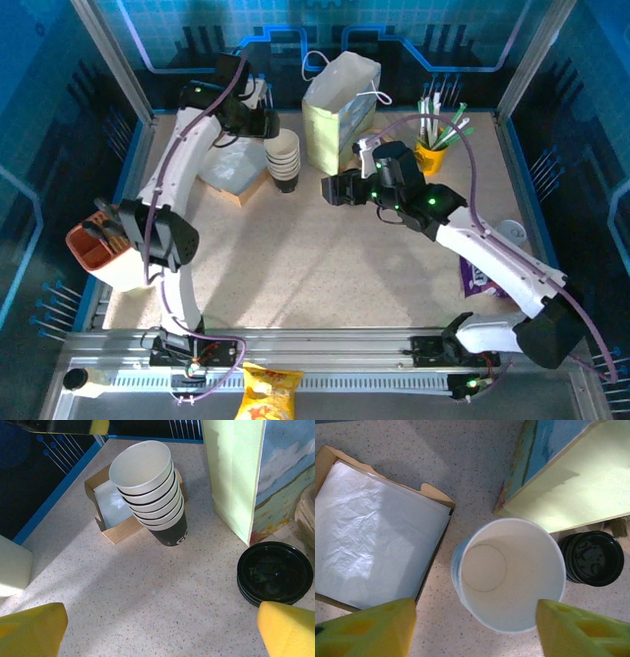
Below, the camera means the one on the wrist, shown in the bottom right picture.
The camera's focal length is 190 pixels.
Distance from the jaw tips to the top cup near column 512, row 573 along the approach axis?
Roughly 12.9 cm
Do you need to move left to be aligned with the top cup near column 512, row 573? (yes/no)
No
